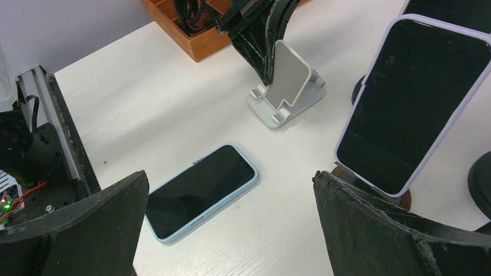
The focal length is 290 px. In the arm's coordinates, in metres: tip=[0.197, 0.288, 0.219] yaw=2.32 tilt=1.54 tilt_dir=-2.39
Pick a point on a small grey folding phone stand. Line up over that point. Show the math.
Small grey folding phone stand: at (279, 102)
Where the gripper would land: (265, 275)
Gap right in the picture ≈ 0.038 m
Gap up in the picture ≈ 0.216 m
Picture right, in the arm's axes = (cos(yaw), sin(yaw)) = (cos(2.32), sin(2.32)) = (-0.681, 0.732)
Picture up, in the arm's axes = (-sin(yaw), cos(yaw)) = (-0.732, -0.681)
Move = gap right × picture right + gap up × picture up = 0.038 × (-0.681, 0.732) + 0.216 × (-0.732, -0.681) = (-0.184, -0.119) m
Goal = tip + move = (0.197, 0.288) + (-0.184, -0.119) = (0.013, 0.169) m
Length of the move = √((-0.184)² + (-0.119)²) = 0.219 m
Lined up before the move (within 0.02 m)? 0.219 ≥ 0.02, so no
